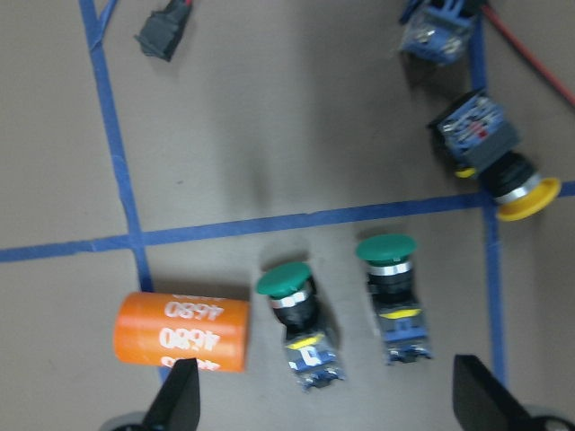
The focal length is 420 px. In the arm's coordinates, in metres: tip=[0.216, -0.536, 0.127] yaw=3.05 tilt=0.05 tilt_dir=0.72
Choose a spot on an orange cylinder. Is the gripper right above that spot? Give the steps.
Orange cylinder: at (163, 328)
Where the gripper would land: (315, 270)
Gap right in the image ≈ -0.095 m
Gap up in the image ≈ -0.024 m
Image right, in the arm's axes = (cos(yaw), sin(yaw)) = (cos(3.05), sin(3.05)) = (-0.996, 0.091)
Image up, in the arm's axes = (-sin(yaw), cos(yaw)) = (-0.091, -0.996)
Move = gap right * image right + gap up * image up = -0.095 * (-0.996, 0.091) + (-0.024) * (-0.091, -0.996) = (0.097, 0.015) m
New position = tip + move = (0.216, -0.536) + (0.097, 0.015) = (0.313, -0.521) m
Length of the move = sqrt(0.097^2 + 0.015^2) = 0.098 m
Lined up (within 0.02 m)? 0.098 >= 0.02, so no
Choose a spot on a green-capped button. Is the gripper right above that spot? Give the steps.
Green-capped button: at (286, 278)
Where the gripper would land: (315, 270)
Gap right in the image ≈ -0.019 m
Gap up in the image ≈ 0.003 m
Image right, in the arm's axes = (cos(yaw), sin(yaw)) = (cos(3.05), sin(3.05)) = (-0.996, 0.091)
Image up, in the arm's axes = (-sin(yaw), cos(yaw)) = (-0.091, -0.996)
Move = gap right * image right + gap up * image up = -0.019 * (-0.996, 0.091) + 0.003 * (-0.091, -0.996) = (0.019, -0.005) m
New position = tip + move = (0.216, -0.536) + (0.019, -0.005) = (0.235, -0.541) m
Length of the move = sqrt(0.019^2 + (-0.005)^2) = 0.01965 m
Lined up (within 0.02 m)? 0.01965 < 0.02, so yes
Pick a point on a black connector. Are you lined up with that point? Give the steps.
Black connector: at (158, 38)
Where the gripper would land: (315, 270)
Gap right in the image ≈ -0.093 m
Gap up in the image ≈ 0.152 m
Image right, in the arm's axes = (cos(yaw), sin(yaw)) = (cos(3.05), sin(3.05)) = (-0.996, 0.091)
Image up, in the arm's axes = (-sin(yaw), cos(yaw)) = (-0.091, -0.996)
Move = gap right * image right + gap up * image up = -0.093 * (-0.996, 0.091) + 0.152 * (-0.091, -0.996) = (0.079, -0.160) m
New position = tip + move = (0.216, -0.536) + (0.079, -0.160) = (0.295, -0.696) m
Length of the move = sqrt(0.079^2 + (-0.160)^2) = 0.178 m
Lined up (within 0.02 m)? 0.178 >= 0.02, so no
